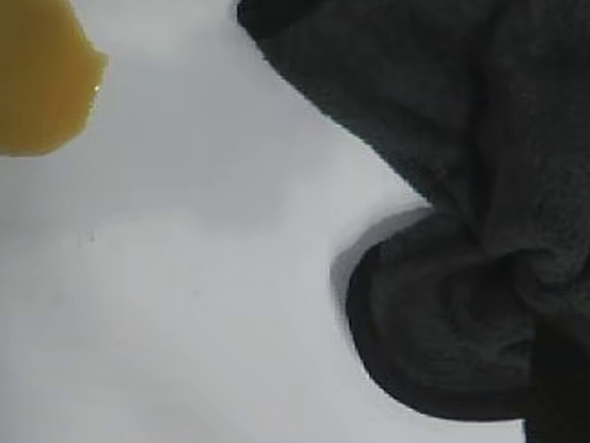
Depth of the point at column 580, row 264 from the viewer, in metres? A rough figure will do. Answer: 0.22 metres
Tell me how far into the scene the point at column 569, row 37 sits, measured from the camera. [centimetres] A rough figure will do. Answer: 23 centimetres
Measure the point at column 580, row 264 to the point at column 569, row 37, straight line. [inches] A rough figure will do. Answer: 2 inches
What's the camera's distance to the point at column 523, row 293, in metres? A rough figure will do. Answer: 0.24 metres
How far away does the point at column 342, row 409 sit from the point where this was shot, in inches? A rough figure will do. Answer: 10 inches
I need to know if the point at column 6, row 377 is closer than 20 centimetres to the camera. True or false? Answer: false
